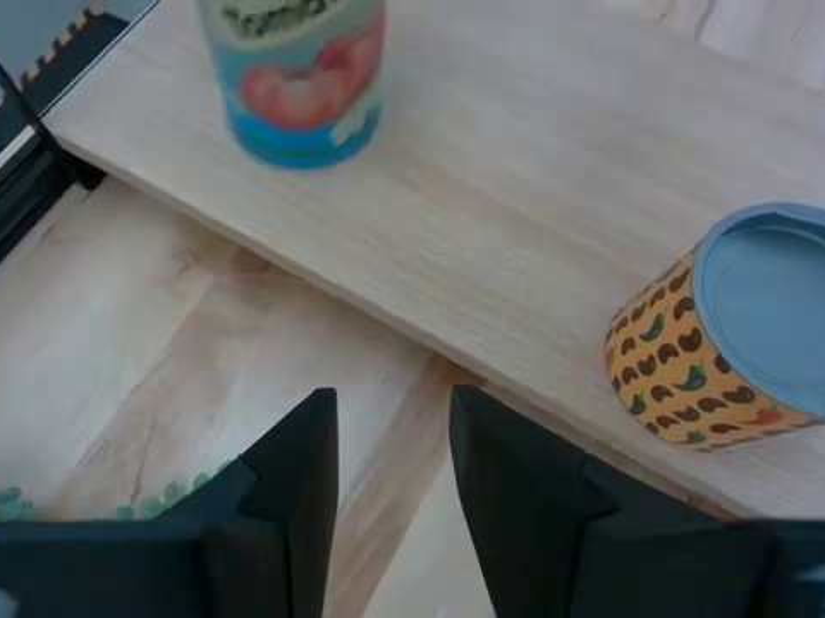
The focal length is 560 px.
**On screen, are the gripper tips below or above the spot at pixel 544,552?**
The gripper tips appear above the spot at pixel 544,552 in the frame.

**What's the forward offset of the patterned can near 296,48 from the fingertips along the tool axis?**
Roughly 10.3 centimeters.

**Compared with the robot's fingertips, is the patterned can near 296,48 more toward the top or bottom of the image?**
The patterned can near 296,48 is closer to the top edge than the robot's fingertips.

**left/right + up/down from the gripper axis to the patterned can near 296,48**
It's 2.5 centimeters left and 7.5 centimeters up in the gripper's frame.

